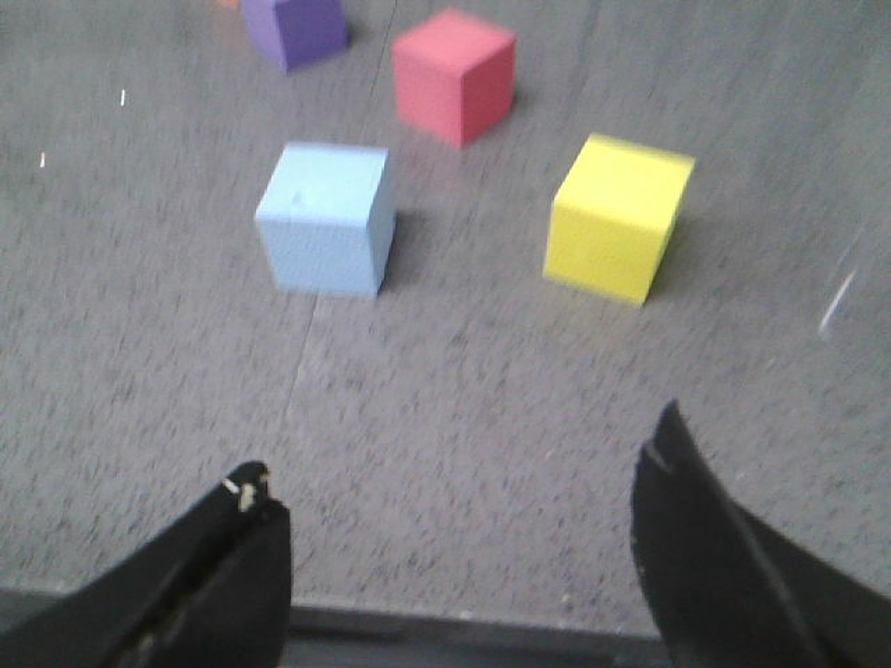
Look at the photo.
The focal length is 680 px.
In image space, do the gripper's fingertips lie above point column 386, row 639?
Yes.
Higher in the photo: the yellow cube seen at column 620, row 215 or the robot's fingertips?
The yellow cube seen at column 620, row 215.
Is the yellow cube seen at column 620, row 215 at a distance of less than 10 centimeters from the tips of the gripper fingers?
No.
